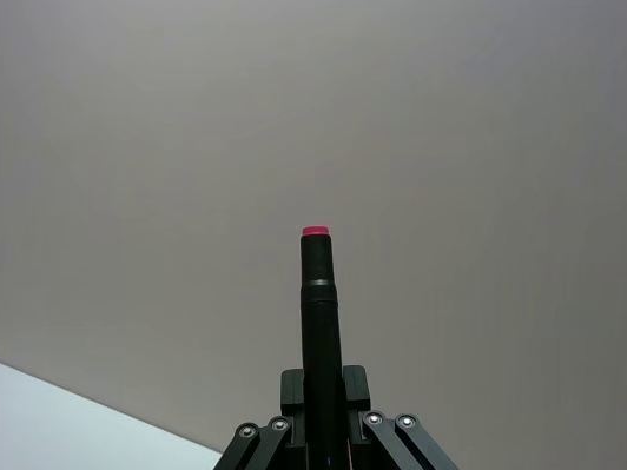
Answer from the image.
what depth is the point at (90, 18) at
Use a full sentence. The camera is separated from the point at (90, 18) by 59.0 centimetres.
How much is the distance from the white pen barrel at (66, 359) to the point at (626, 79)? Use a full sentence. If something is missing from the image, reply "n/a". n/a
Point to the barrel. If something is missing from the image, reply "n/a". (318, 315)
